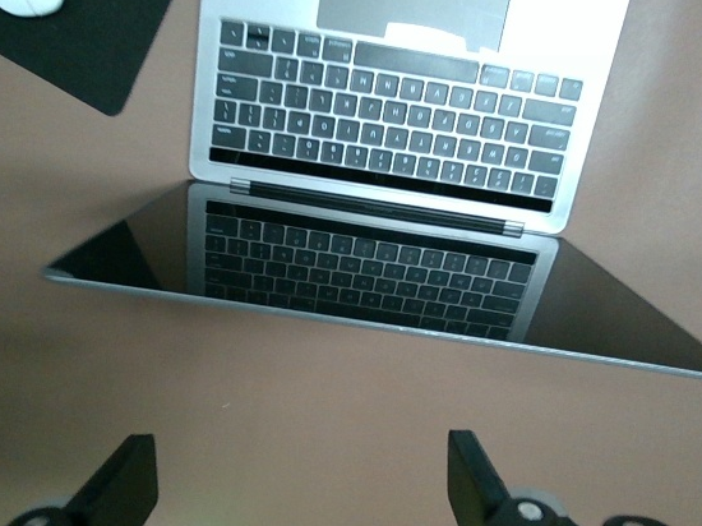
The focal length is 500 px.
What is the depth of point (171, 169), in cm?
39.3
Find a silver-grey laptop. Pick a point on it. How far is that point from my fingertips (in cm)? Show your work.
Where the fingertips would meet: at (304, 442), depth ~ 16.4 cm
Silver-grey laptop: at (424, 78), depth ~ 36.8 cm
Forward = object depth - fingertip depth = 36.8 - 16.4 = 20.4 cm
Right of the fingertips ~ 7.6 cm
Down from the fingertips ~ -19.4 cm
Total distance = sqrt(forward**2 + right**2 + down**2) = sqrt(20.4**2 + 7.6**2 + (-19.4)**2) = 29.2 cm
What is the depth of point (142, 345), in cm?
43.5
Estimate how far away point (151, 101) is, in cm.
37.9
